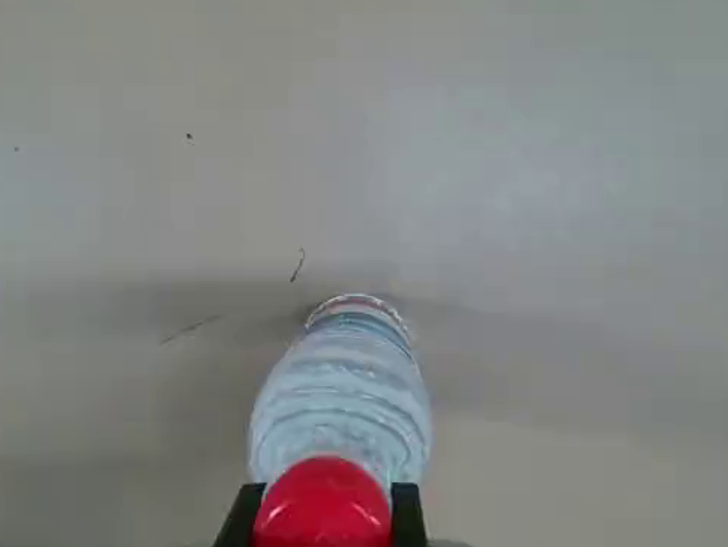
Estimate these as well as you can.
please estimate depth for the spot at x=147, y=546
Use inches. 14.1
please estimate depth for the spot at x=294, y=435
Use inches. 6.6
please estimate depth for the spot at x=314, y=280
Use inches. 13.5
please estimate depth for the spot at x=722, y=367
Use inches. 13.4
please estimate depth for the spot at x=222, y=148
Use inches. 13.4
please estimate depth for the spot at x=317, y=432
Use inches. 6.5
